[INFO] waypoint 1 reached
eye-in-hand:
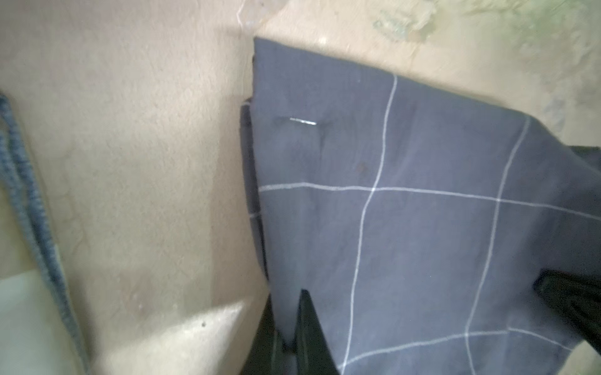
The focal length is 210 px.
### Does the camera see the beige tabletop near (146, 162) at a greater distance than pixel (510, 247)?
no

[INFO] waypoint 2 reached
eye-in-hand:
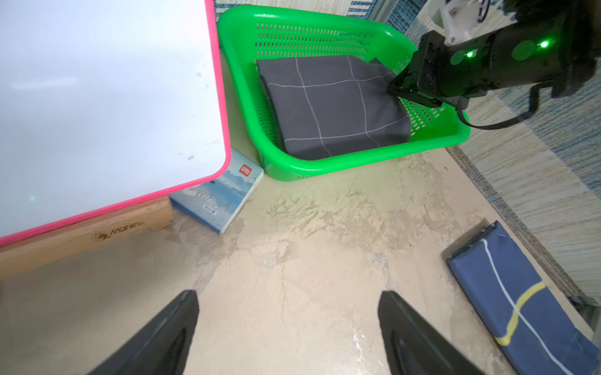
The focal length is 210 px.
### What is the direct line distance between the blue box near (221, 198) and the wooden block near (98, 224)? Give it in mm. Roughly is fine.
about 110 mm

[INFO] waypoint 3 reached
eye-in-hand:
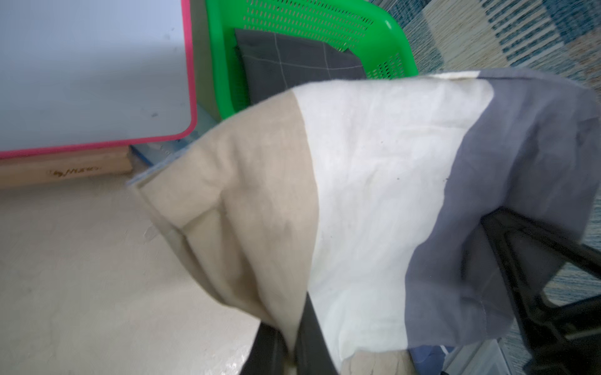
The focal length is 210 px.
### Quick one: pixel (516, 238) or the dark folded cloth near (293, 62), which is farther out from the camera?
the dark folded cloth near (293, 62)

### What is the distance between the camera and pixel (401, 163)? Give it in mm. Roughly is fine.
about 108 mm

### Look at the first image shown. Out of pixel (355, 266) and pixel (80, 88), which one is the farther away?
pixel (355, 266)

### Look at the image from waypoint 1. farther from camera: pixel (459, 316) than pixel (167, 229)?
yes

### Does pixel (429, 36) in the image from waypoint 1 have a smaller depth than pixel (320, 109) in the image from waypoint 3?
no

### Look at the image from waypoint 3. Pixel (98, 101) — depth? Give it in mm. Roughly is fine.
about 172 mm

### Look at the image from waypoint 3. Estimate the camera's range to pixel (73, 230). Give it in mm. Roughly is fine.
about 216 mm

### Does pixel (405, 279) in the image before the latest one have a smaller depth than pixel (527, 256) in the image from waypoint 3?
no

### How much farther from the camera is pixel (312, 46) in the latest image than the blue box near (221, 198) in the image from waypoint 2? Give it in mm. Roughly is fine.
117 mm

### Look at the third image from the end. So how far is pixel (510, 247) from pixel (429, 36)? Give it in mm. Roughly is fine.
about 133 mm

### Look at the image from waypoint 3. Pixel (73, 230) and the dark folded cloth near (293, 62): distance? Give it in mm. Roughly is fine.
about 343 mm

